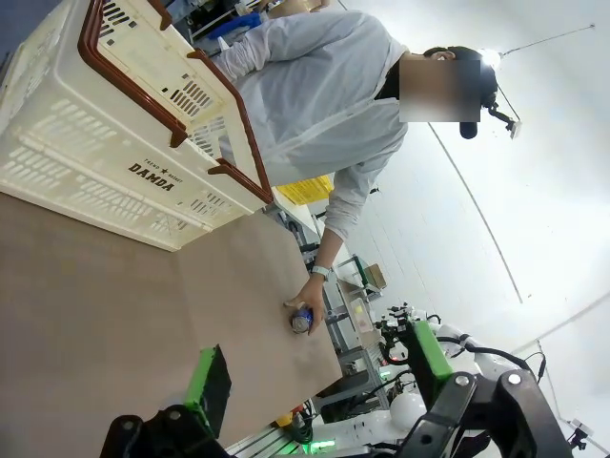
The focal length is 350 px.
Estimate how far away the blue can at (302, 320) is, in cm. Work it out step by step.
True size ≈ 7.1 cm
Edge pixels: (302, 308), (302, 332)
Size in pixels = 332 - 308 = 24 px
Depth = focal length · true size / size in pixels = 350 · 7.1 / 24 = 103.5 cm
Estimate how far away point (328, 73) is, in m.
0.824
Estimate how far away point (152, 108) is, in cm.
28.4
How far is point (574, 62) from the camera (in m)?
3.482
